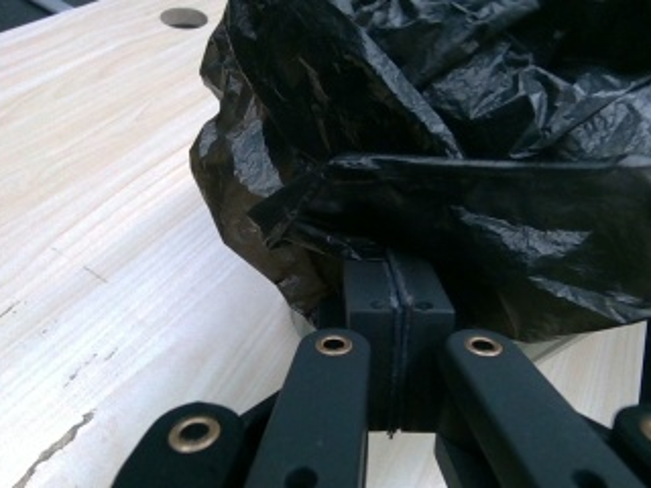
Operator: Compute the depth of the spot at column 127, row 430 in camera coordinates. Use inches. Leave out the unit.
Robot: 8.7
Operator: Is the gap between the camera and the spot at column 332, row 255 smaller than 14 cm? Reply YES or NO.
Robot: YES.
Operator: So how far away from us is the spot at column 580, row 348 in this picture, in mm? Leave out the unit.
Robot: 288
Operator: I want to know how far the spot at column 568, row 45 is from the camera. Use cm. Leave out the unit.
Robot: 10.5
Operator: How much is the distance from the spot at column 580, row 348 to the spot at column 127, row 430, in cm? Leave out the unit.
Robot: 27.8
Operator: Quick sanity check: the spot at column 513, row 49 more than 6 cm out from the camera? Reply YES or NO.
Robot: YES.
